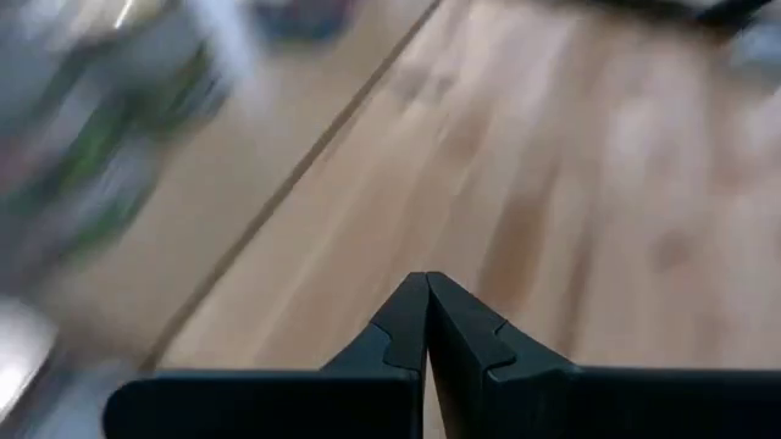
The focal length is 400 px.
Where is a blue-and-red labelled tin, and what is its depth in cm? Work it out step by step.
Position in the image: (313, 20)
Edge pixels: (260, 20), (350, 20)
Size in pixels = 350 - 260 = 90 px
Physical size ~ 12.7 cm
Distance from the camera = focal length * physical size / size in pixels = 400 * 12.7 / 90 = 56.4 cm
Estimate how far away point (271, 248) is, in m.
0.351
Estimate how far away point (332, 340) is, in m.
0.307
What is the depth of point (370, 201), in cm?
38.2
